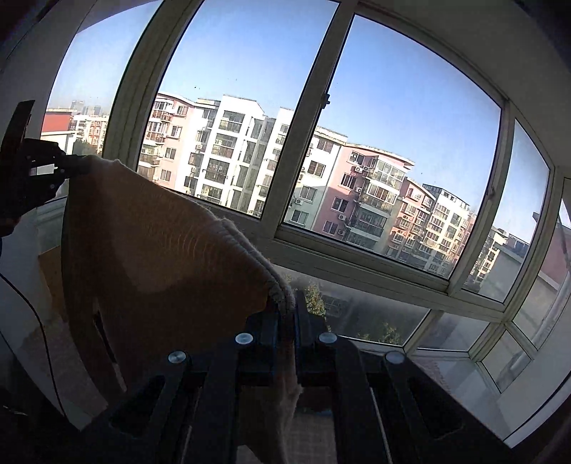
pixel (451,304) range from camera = 80.5 centimetres
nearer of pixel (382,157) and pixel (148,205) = pixel (148,205)
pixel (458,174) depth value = 66.2 centimetres
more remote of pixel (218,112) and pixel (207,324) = pixel (218,112)
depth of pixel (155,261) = 13.6 centimetres
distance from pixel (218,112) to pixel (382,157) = 57.7 centimetres
